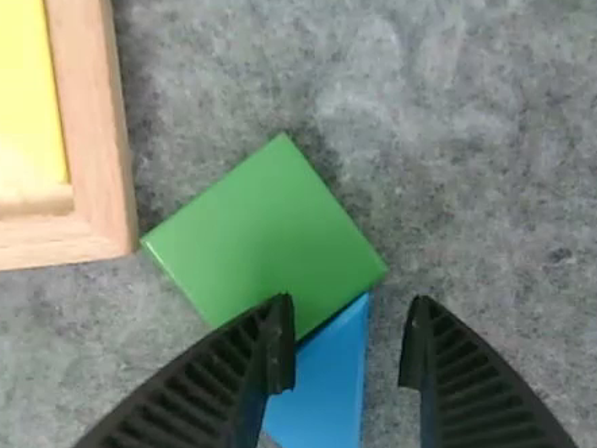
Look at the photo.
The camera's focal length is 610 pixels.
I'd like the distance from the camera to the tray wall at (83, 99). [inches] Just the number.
4.6
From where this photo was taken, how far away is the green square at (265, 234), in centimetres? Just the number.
12.1
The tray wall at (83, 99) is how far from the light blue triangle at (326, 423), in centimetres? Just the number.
7.9
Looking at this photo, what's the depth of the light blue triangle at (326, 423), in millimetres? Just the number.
125
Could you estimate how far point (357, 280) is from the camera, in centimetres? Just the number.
12.2
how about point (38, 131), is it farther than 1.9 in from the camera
Yes
